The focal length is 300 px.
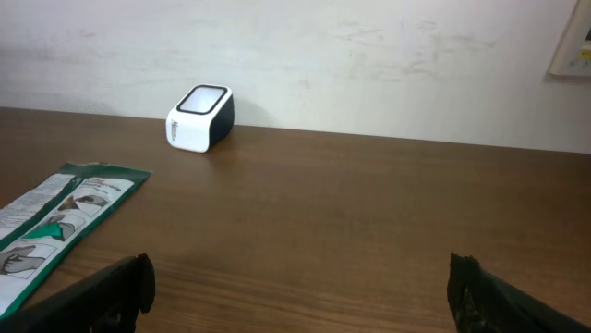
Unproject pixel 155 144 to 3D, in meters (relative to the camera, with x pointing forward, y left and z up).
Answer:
(0.564, 0.259, 0.039)

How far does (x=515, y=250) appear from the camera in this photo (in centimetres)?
34.2

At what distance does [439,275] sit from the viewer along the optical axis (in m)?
0.308

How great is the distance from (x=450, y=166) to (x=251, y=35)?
16.94 inches

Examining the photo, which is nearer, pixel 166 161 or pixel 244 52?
pixel 166 161

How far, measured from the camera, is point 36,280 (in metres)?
0.277

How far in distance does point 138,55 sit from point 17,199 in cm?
35.3

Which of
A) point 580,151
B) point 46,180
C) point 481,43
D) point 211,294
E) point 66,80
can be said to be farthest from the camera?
point 66,80

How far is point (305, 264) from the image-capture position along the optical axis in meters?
0.318

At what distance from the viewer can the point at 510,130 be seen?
1.884 feet

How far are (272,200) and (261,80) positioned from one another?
0.951 feet

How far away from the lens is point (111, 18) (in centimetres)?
59.0

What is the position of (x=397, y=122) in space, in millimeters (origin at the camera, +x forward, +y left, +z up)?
(602, -211, 86)

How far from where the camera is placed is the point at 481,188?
455 millimetres

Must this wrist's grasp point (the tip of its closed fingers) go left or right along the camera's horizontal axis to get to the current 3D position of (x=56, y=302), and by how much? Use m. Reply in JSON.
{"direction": "left", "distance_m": 0.051}

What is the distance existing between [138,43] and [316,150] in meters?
0.421

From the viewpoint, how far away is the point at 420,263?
12.64 inches

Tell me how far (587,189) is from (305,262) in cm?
47.0

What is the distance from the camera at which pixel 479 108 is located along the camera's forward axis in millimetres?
564

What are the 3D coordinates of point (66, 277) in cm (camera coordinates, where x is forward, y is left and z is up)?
(29.6, 22.7, -11.2)

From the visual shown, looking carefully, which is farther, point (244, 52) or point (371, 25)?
point (244, 52)

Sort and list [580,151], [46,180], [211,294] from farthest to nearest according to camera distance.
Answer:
1. [580,151]
2. [46,180]
3. [211,294]

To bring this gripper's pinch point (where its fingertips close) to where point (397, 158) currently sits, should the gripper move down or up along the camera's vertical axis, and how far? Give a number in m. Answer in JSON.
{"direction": "up", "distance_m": 0.047}

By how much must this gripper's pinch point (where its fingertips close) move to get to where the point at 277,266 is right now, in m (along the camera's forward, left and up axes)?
(0.219, 0.016, -0.071)

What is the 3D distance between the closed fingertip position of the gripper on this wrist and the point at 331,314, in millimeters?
201

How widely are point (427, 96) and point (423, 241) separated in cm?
32.7

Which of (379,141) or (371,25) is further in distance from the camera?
(379,141)
